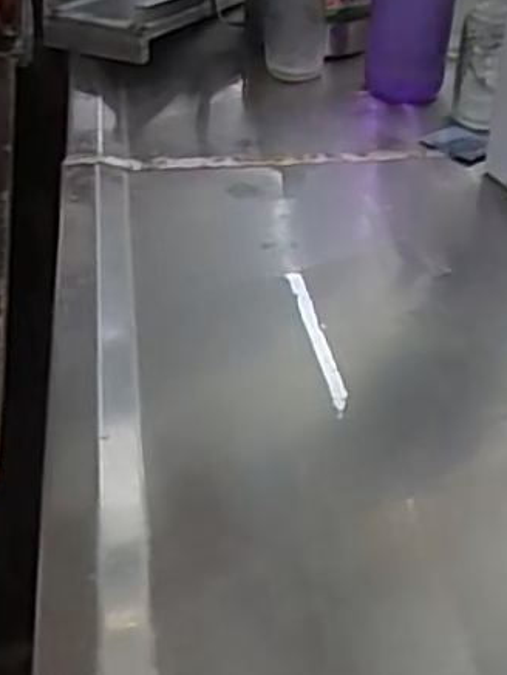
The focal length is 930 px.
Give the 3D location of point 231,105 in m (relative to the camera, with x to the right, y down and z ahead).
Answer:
(-0.019, -0.196, 0.780)

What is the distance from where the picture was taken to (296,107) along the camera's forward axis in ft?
2.62

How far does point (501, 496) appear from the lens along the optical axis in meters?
0.76

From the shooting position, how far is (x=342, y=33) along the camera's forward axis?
2.745 feet

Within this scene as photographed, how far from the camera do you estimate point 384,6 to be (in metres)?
0.81

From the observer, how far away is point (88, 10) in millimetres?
824

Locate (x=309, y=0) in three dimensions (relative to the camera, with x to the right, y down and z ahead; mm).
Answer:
(48, -289, 774)

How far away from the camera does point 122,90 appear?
81.4 cm

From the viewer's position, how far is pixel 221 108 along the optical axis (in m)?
0.77

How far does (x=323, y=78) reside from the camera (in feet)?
2.78

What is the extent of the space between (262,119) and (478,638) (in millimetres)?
465

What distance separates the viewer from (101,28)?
0.81 m

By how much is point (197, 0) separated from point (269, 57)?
0.315 feet

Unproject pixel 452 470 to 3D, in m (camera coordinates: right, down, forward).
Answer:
(0.169, 0.112, 0.781)
